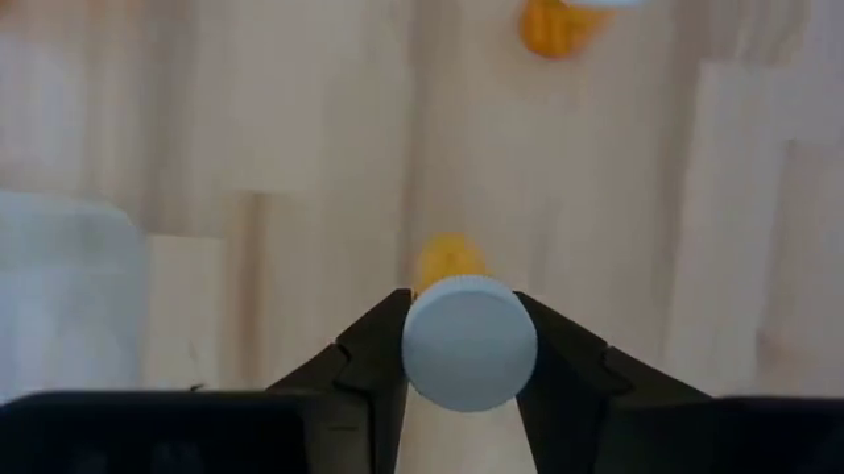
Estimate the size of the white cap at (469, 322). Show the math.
Actual size ≈ 2.7 cm
Opposite edges: (469, 275), (469, 411)
Size in pixels = 411 - 275 = 136 px
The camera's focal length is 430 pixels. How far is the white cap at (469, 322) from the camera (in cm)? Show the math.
Depth = focal length · actual size / size in pixels = 430 · 2.7 / 136 = 8.5 cm
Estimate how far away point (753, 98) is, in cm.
21.4
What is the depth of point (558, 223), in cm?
22.0
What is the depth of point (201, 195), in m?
0.220
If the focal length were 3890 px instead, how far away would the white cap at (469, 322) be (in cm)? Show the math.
Depth = focal length · actual size / size in pixels = 3890 · 2.7 / 136 = 77.2 cm
